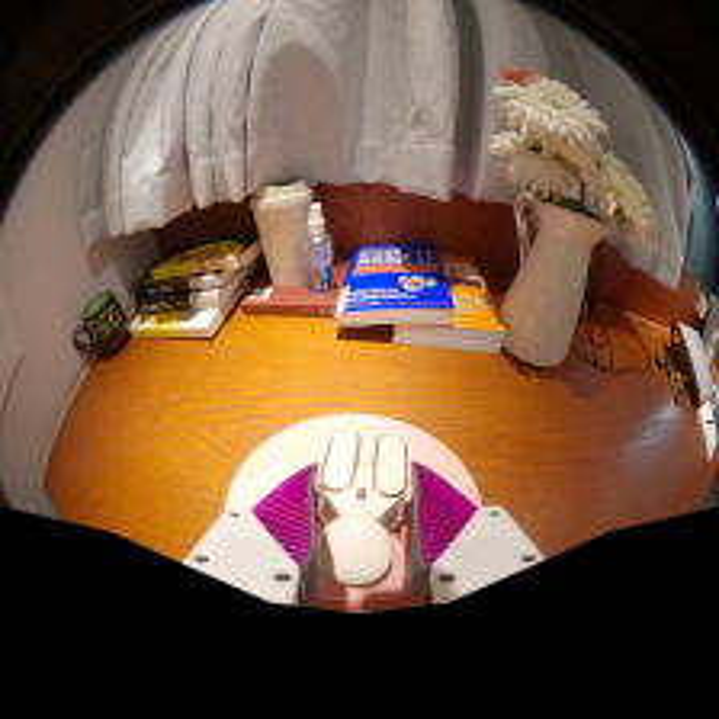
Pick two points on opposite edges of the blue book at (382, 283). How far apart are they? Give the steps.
True span ≈ 13.8 cm
Edges: (343, 285), (443, 282)
Span in pixels = √((443 − 343)² + (285 − 282)²) = 100 px
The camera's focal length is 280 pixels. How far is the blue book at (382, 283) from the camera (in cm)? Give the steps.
Distance = focal length × true span ÷ span in pixels = 280 × 13.8 ÷ 100 = 38.6 cm
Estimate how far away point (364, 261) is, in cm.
43.6
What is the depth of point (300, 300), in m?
0.40
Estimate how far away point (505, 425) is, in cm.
27.5
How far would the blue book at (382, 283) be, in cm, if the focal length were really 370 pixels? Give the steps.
Distance = focal length × true span ÷ span in pixels = 370 × 13.8 ÷ 100 = 51.1 cm
